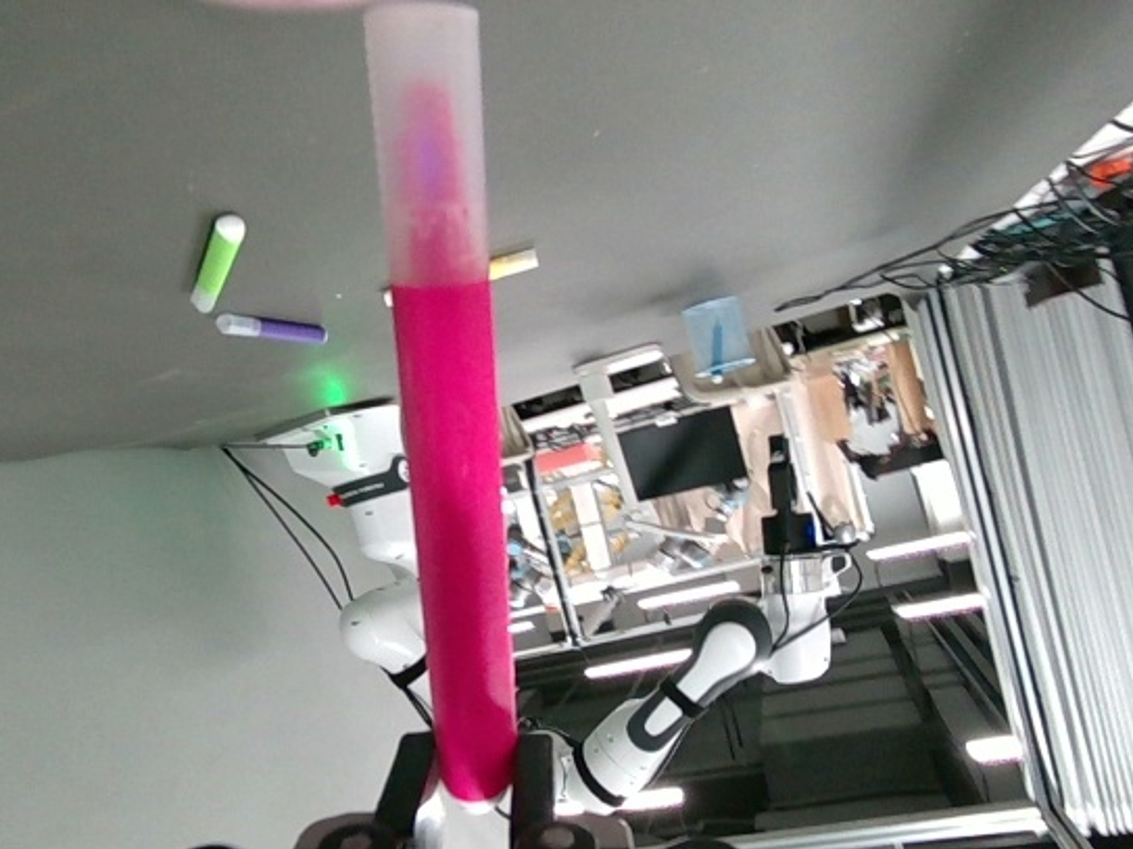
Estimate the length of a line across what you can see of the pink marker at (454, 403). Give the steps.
Physical size ≈ 1.4 cm
Edges: (404, 406), (498, 401)
Apparent size = √((498 − 404)² + (406 − 401)²) = 94 px
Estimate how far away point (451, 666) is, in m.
0.13
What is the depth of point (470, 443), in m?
0.12
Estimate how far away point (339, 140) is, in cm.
39.7
